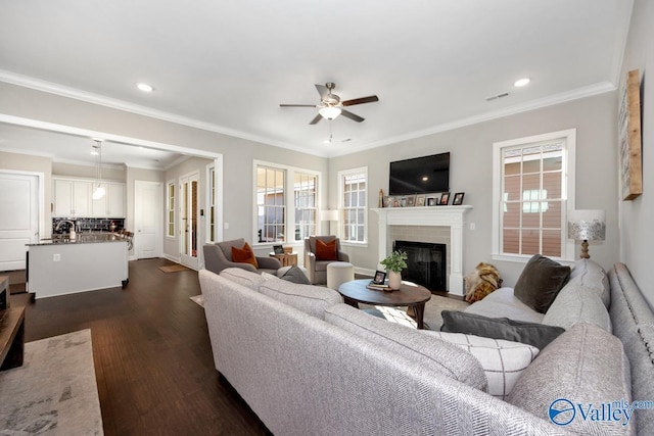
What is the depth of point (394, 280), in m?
2.986
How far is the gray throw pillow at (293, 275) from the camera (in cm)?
204.9
